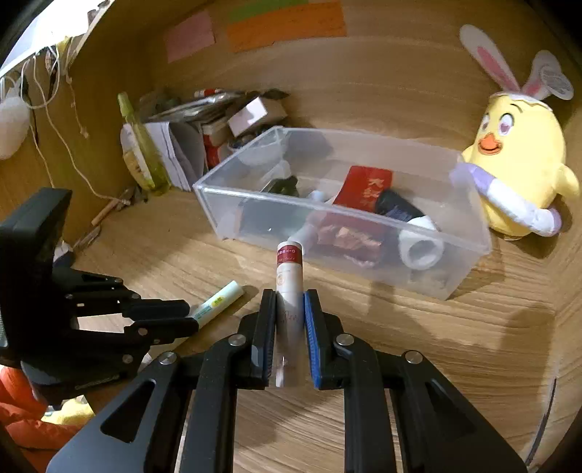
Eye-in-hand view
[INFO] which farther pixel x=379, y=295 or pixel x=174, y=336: pixel x=379, y=295
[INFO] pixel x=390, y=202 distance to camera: 0.172 metres
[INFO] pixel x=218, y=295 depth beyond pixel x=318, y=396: 0.057 metres
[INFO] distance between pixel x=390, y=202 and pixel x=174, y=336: 0.203 metres
